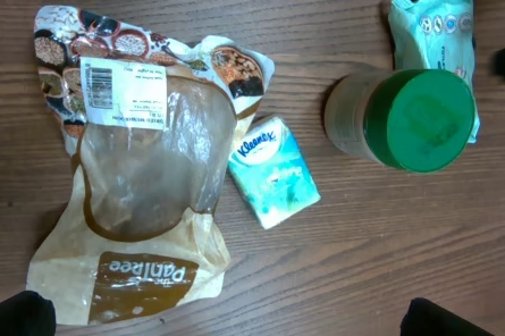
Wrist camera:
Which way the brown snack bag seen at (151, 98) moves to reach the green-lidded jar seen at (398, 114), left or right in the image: right.
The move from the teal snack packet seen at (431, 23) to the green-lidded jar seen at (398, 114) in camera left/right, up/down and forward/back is 2.0 inches to the left, 3.1 inches down and 2.0 inches back.
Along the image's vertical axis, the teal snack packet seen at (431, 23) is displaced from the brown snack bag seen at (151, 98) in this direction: up.
